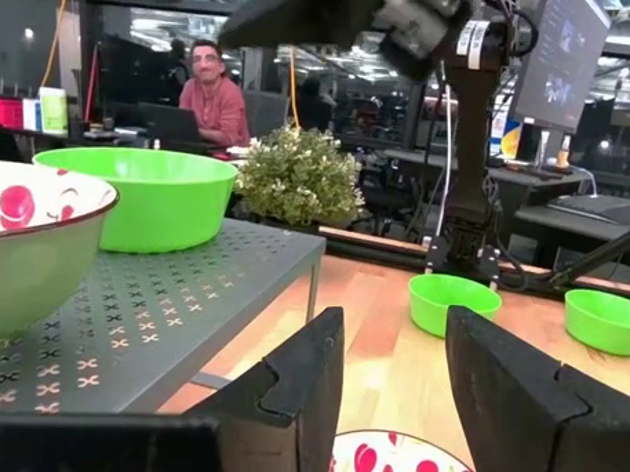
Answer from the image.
Prompt: How far ahead along the tool axis is the green bowl at pixel column 152, row 193 from the TCP? In inches, please.
Response: ~6.8 inches

Prompt: Do I correct left or right to get aligned with the green bowl at pixel column 152, row 193?
Response: Left

